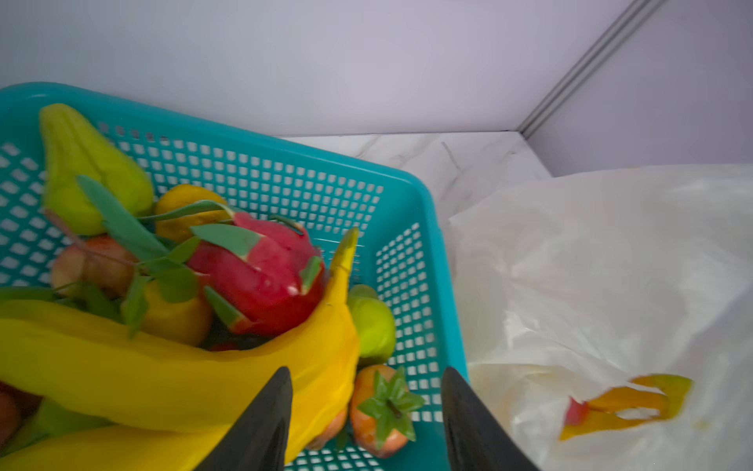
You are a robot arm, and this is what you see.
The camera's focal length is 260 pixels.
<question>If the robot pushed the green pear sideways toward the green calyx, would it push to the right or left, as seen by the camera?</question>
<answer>Right</answer>
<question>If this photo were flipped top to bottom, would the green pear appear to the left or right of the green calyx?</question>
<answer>Left</answer>
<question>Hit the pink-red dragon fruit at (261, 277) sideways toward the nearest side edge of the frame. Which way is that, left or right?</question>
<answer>Left</answer>
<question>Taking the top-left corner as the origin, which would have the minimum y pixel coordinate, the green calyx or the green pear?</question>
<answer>The green pear</answer>
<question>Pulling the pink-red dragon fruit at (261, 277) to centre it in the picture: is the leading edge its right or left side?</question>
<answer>Right</answer>
